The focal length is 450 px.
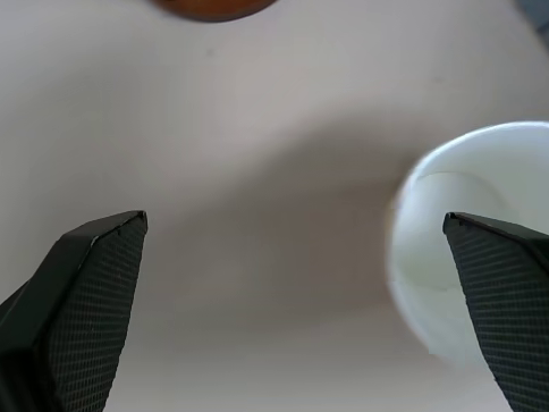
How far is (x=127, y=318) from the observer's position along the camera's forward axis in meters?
0.090

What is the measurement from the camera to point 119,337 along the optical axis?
3.32 inches

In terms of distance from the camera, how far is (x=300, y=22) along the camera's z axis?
8.52 inches

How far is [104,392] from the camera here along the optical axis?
0.249 feet

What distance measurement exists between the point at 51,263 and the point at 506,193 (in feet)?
0.604

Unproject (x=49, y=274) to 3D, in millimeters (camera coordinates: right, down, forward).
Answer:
(-34, 10, 66)

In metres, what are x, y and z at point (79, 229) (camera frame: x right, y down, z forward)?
(-0.037, 0.005, 0.083)

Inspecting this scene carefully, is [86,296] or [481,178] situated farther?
[481,178]

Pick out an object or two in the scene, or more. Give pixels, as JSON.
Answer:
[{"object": "cup", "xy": [421, 242]}]

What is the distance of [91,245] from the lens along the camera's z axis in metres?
0.072

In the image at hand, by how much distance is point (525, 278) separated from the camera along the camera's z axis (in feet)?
0.254

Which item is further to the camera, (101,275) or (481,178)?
(481,178)

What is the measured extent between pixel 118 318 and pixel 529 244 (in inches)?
2.93

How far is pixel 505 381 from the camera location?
8.5cm

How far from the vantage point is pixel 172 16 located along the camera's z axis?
221mm

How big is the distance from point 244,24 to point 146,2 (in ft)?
0.171
